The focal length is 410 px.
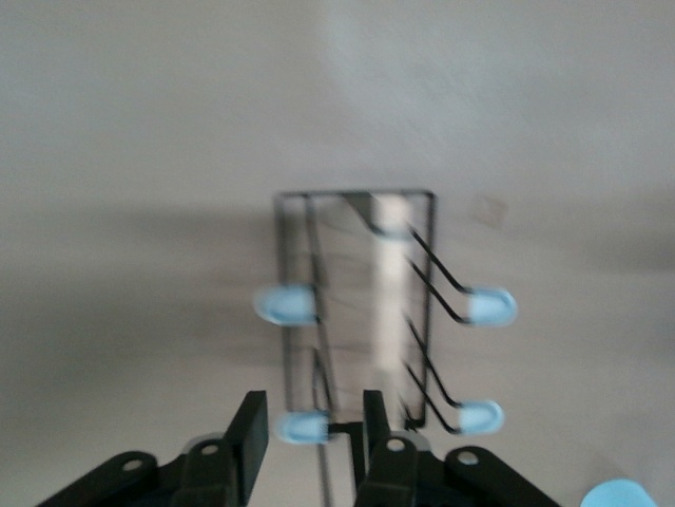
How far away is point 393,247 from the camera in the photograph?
0.358m

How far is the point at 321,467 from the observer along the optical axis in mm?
414

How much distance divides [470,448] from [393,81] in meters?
0.287

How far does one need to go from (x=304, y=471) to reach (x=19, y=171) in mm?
374

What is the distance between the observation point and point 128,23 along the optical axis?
305mm

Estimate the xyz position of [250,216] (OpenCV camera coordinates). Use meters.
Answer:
(-0.077, -0.036, 0.346)

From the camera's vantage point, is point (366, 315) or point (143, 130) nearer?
point (143, 130)

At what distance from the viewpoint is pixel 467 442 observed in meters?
0.416

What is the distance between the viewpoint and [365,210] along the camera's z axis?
34.8cm

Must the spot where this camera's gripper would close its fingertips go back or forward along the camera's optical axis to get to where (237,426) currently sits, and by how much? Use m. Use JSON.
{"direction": "back", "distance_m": 0.031}

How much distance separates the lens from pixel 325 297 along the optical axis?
36.6 cm

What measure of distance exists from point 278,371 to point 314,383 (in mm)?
36

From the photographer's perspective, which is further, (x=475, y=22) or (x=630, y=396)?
(x=630, y=396)

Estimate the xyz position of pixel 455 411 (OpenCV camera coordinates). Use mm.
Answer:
(114, 152, 405)

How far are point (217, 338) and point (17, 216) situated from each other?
0.637ft

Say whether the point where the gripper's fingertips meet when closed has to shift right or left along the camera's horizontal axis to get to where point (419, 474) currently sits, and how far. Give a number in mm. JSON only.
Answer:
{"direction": "right", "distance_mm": 31}

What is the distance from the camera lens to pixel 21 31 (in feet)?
0.996

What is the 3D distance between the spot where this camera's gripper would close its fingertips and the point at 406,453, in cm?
5.9

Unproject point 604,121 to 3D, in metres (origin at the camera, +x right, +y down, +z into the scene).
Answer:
(0.222, -0.114, 0.340)

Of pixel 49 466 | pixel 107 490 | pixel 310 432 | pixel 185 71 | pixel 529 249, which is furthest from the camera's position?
pixel 49 466

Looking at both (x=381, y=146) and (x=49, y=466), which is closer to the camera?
(x=381, y=146)

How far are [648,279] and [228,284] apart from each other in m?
0.387

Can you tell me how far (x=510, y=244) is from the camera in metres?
0.363

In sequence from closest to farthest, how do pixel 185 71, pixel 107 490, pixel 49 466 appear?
pixel 107 490
pixel 185 71
pixel 49 466

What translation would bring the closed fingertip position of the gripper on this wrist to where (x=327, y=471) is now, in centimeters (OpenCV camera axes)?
(-0.3, 15.5, 25.1)

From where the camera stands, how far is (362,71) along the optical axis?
32.1cm

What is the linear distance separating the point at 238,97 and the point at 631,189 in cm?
34.4
